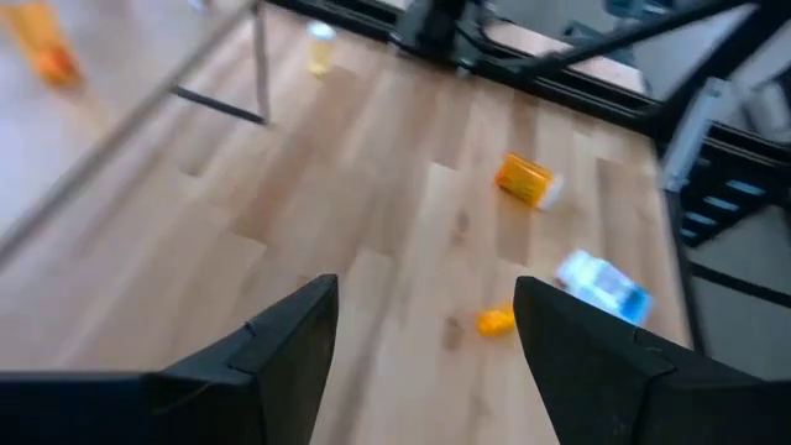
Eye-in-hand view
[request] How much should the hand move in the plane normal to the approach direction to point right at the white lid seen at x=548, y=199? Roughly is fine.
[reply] Go 16 cm right and 7 cm down.
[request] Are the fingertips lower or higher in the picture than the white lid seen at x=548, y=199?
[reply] The fingertips are lower in the picture.
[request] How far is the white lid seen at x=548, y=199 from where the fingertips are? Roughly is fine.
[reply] Looks like 39 cm.
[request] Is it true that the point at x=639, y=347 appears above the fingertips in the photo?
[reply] No.
